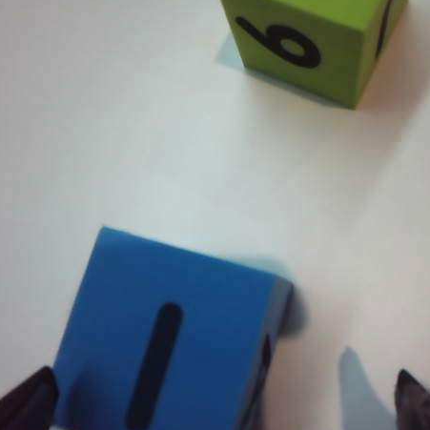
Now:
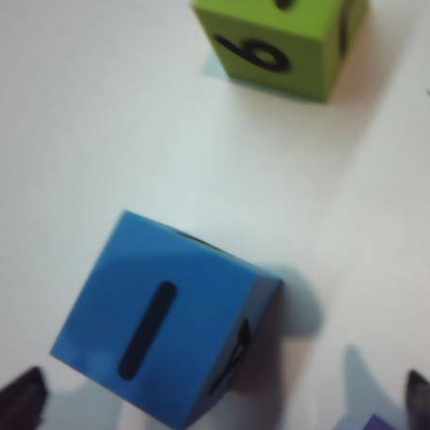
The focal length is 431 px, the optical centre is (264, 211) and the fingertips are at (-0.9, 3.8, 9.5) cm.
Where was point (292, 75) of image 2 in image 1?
[320, 73]
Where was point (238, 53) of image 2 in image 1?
[262, 41]
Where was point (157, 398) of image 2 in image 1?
out of view
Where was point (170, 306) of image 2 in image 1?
[177, 333]
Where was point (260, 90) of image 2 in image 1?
[282, 87]
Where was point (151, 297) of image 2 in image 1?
[153, 326]
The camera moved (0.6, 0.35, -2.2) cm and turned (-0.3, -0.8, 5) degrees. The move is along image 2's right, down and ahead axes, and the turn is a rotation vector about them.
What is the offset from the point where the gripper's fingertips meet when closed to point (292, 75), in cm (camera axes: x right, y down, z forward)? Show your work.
Match in image 1: (320, 73)
Lens distortion: small
Corrected for the turn = (320, 73) rotated by (0.3, 0.8, -5) degrees = (314, 66)
Shift in x = 314 - 292 = 22 px
Pixels from centre = 314 - 264 = 50 px
Depth = (focal length * move right - pixels from centre * move ahead) / shift = (431 * 0.6 - 50 * (-2.2)) / 22 = (258.6 - (-110)) / 22 = 368.6 / 22 = 16.8 cm
Right of the camera = (x - centre x) * depth / focal length = (292 - 264) * 16.8 / 431 = 1.1 cm
Down from the camera = (y - centre y) * depth / focal length = (75 - 211) * 16.8 / 431 = -5.3 cm
From the fingertips = (right, down, depth) - fingertips = (1.1, -5.3, 16.8) - (-0.9, 3.8, 9.5) = (2.0, -9.1, 7.3) cm
If I closed now, would that point be between the fingertips? no
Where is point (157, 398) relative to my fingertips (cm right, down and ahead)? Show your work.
Match in image 1: out of view, so can't triangulate
Depth by eye: about 12.6 cm
Right of the camera = (x - centre x) * depth / focal length = (157 - 264) * 12.6 / 431 = -3.1 cm
Down from the camera = (y - centre y) * depth / focal length = (398 - 211) * 12.6 / 431 = 5.5 cm
From the fingertips = (right, down, depth) - fingertips = (-3.1, 5.5, 12.6) - (-0.9, 3.8, 9.5) = (-2.2, 1.7, 3.1) cm
If I closed now, would that point be between the fingertips? no
